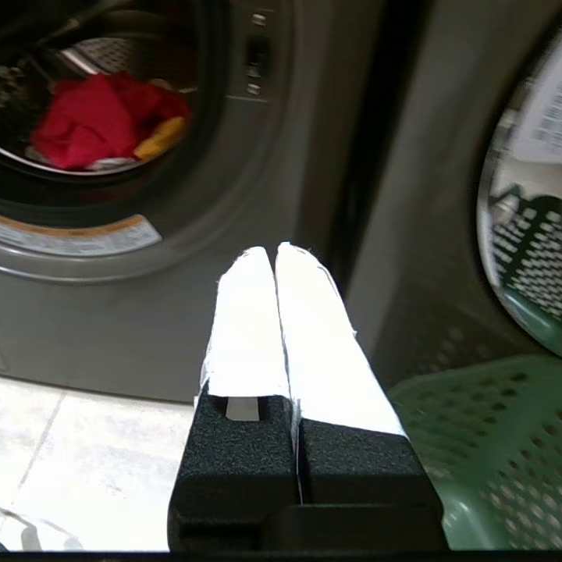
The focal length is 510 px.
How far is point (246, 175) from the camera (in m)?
0.501
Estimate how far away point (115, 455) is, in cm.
75.2
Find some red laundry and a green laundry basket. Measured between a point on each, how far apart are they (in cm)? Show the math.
Red laundry: pixel (106, 112), depth ≈ 62.3 cm
Green laundry basket: pixel (550, 467), depth ≈ 59.1 cm
Gap in the image plane ≈ 67.9 cm
Depth gap = 62.3 − 59.1 = 3.2 cm
Straight-line distance = √(gap in the image plane² + depth gap²) = √(67.9² + 3.2²) = 68.0 cm
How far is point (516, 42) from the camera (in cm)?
33.4
